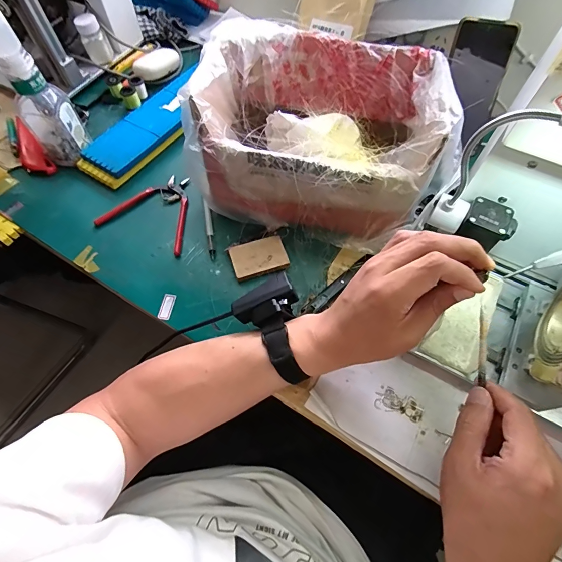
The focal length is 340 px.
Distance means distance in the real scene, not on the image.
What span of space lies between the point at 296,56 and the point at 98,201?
344 mm

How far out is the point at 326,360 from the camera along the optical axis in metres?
0.330

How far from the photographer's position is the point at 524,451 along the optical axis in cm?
24.5

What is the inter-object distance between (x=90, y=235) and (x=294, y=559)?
46.8 centimetres

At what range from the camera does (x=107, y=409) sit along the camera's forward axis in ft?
1.100

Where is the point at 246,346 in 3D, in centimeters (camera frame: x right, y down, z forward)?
(-3.5, 6.7, 34.9)

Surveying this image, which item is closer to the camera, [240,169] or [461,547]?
[461,547]

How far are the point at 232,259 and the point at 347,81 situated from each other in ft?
0.891

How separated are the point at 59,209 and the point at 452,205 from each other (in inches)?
20.47

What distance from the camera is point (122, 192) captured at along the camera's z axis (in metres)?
0.527

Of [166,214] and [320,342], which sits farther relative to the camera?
[166,214]

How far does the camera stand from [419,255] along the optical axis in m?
0.276

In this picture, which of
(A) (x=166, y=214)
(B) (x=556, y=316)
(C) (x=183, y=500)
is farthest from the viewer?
(A) (x=166, y=214)

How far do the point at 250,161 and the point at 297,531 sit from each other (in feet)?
1.414

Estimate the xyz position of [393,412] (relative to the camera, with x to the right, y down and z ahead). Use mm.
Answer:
(123, 143, 374)

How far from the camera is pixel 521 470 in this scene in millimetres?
239

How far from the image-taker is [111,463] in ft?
0.967

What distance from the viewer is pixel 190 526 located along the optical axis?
1.166 feet

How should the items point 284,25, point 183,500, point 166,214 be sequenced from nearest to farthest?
1. point 183,500
2. point 284,25
3. point 166,214

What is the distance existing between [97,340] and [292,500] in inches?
33.52

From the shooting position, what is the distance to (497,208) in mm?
369

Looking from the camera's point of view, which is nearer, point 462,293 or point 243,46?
point 462,293

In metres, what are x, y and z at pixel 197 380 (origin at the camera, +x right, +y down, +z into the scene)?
(-0.083, 0.098, 0.340)
